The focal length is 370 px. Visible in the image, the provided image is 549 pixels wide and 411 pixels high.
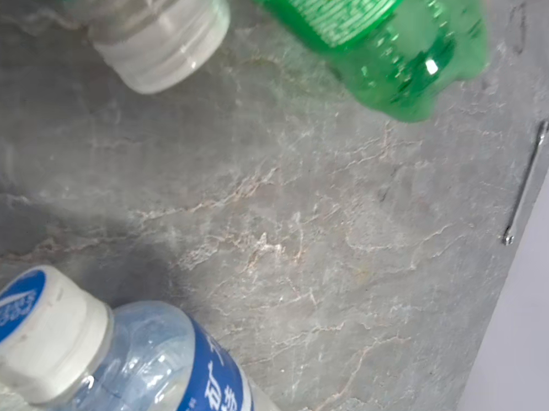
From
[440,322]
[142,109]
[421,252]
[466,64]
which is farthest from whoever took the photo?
[440,322]

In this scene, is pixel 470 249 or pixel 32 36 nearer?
pixel 32 36

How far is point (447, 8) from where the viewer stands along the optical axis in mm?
150

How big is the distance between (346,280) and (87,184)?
0.181 metres

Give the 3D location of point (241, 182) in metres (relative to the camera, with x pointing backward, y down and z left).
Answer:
(-0.178, -0.010, 0.017)

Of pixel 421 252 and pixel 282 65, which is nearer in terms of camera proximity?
pixel 282 65

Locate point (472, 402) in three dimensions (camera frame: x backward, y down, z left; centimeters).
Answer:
(-53.7, 26.1, -27.3)

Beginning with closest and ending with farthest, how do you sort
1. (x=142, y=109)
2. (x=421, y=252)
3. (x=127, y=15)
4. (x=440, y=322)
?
(x=127, y=15), (x=142, y=109), (x=421, y=252), (x=440, y=322)

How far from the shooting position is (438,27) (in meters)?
0.151

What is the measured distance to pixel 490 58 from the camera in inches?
12.79

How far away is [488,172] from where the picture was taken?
15.06 inches

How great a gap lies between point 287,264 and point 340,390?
13.4 cm

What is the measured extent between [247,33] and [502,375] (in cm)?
54.9

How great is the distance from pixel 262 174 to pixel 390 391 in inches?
10.62

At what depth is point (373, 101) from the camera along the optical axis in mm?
178

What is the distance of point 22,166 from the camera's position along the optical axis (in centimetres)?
11.4

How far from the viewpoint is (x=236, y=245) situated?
18.4 centimetres

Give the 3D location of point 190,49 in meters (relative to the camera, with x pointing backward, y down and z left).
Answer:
(-0.108, -0.041, 0.025)

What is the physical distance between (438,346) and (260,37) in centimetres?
36.8

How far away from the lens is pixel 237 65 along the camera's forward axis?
16.3 centimetres

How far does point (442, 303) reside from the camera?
386 millimetres

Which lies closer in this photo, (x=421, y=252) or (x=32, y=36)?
(x=32, y=36)

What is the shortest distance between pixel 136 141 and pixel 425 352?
36.1 cm
